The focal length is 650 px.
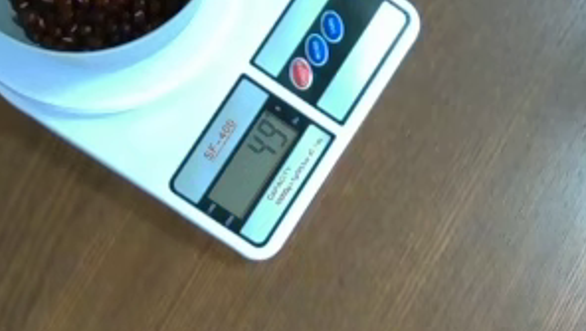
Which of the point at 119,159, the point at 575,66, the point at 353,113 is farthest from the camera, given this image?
the point at 575,66

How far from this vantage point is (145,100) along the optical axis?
306mm

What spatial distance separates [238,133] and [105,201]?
0.255ft

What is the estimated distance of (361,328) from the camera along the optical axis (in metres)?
0.32

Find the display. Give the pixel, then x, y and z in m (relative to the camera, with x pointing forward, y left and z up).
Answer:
(256, 165), at (0.316, 0.019, -0.001)

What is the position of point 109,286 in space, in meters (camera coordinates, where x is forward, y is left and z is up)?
(0.317, 0.093, -0.061)

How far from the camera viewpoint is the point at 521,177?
1.123 ft

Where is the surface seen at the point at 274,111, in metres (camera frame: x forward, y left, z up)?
(0.322, 0.010, 0.026)

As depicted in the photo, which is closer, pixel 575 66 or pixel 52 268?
pixel 52 268

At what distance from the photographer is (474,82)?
0.35 metres

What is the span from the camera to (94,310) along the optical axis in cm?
31.3

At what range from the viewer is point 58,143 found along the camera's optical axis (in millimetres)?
332

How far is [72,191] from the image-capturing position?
32.6 cm

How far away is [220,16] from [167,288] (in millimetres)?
136

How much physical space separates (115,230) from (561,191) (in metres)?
0.23

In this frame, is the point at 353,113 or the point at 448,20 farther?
the point at 448,20

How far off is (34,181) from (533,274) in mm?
260

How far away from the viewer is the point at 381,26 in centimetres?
33.8
